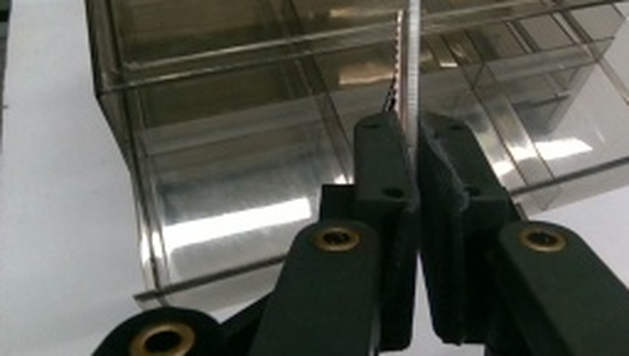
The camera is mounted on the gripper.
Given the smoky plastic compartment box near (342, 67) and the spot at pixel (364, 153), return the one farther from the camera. smoky plastic compartment box near (342, 67)
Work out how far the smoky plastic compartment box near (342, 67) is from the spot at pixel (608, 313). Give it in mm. 166
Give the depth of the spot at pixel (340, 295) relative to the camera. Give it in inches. 2.5
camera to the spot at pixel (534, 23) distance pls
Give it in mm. 237
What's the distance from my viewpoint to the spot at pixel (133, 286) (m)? 0.259
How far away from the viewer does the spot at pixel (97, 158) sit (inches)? 11.7
